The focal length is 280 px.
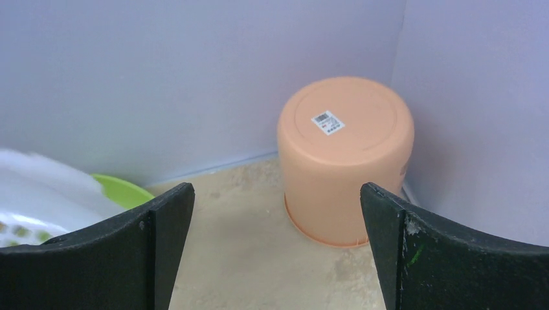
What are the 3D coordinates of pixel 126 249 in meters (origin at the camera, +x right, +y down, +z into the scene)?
(-0.046, 0.028, 0.084)

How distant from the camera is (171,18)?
17.70 inches

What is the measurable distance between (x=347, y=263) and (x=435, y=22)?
44.2 centimetres

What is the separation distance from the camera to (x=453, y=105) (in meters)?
0.45

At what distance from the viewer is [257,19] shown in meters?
0.48

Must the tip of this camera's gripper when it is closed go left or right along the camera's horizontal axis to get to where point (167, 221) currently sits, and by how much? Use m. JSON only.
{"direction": "left", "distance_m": 0.044}

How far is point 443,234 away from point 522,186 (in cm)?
39.0

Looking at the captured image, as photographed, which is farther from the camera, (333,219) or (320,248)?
(320,248)

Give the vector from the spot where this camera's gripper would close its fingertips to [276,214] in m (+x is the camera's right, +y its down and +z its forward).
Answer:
(-0.005, 0.104, 0.456)

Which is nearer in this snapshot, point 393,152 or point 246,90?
point 393,152

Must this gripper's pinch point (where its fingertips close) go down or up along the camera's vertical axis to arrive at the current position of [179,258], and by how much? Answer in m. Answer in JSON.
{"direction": "down", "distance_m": 0.030}

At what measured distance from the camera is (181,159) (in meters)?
0.68

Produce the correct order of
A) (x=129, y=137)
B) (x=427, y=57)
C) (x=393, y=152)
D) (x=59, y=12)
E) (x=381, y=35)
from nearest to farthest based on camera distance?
(x=393, y=152) < (x=59, y=12) < (x=427, y=57) < (x=381, y=35) < (x=129, y=137)

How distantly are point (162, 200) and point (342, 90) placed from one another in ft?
1.28

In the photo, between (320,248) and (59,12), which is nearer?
(59,12)

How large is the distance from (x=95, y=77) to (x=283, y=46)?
1.133 feet

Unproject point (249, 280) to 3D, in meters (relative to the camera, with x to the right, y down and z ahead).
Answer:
(-0.057, 0.231, 0.526)

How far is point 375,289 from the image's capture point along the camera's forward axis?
48.8 cm

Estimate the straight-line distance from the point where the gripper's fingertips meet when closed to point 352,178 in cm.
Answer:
25.1

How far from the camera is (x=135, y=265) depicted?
0.09 metres

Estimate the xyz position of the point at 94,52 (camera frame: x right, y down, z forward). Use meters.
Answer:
(-0.312, -0.179, 0.464)

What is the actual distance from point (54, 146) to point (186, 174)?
27.9cm

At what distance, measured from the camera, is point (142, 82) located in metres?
0.52

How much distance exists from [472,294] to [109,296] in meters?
0.09

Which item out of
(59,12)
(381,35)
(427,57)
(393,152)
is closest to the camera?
(393,152)

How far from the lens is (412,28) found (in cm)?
50.7

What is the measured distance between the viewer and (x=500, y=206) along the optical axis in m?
0.41
